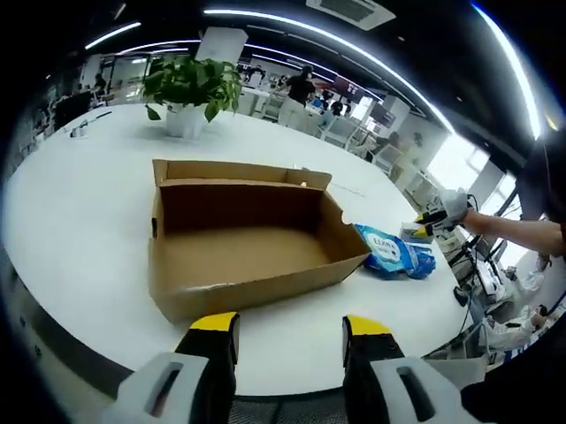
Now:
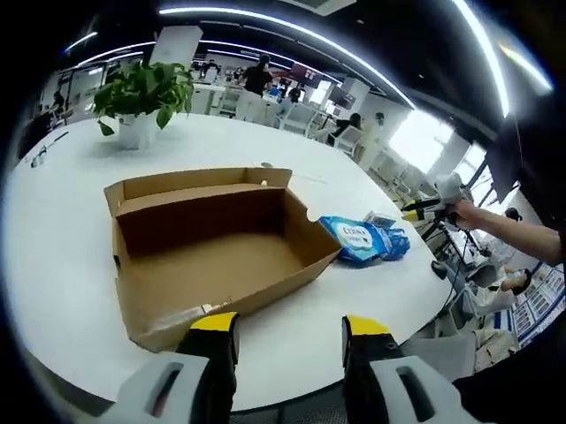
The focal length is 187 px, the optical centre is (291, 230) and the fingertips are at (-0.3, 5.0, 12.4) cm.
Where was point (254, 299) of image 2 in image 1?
[277, 287]
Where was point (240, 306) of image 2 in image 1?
[265, 288]
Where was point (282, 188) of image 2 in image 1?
[321, 190]
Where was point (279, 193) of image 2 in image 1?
[318, 194]
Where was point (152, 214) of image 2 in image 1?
[195, 191]
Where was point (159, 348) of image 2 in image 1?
[176, 319]
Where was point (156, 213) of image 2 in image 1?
[200, 191]
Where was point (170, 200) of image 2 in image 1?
[214, 182]
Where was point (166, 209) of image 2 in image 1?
[209, 190]
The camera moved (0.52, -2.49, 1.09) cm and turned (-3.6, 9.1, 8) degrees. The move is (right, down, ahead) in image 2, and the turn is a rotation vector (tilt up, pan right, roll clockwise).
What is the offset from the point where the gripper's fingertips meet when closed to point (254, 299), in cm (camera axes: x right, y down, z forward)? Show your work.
In image 1: (277, 287)
Lens distortion: too large to triangulate
Estimated depth ≈ 18.9 cm
Right of the camera ≈ -4.0 cm
Down from the camera ≈ 7.4 cm
Offset = (right, down, depth) − fingertips = (-4.0, 7.4, 18.9) − (-0.3, 5.0, 12.4) = (-3.7, 2.4, 6.5) cm
If I closed now, would that point be between the fingertips? no
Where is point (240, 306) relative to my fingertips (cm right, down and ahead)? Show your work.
In image 1: (265, 288)
Lens distortion: too large to triangulate
Estimated depth ≈ 18.3 cm
Right of the camera ≈ -5.5 cm
Down from the camera ≈ 8.2 cm
Offset = (right, down, depth) − fingertips = (-5.5, 8.2, 18.3) − (-0.3, 5.0, 12.4) = (-5.2, 3.2, 5.9) cm
If I closed now, would that point be between the fingertips? no
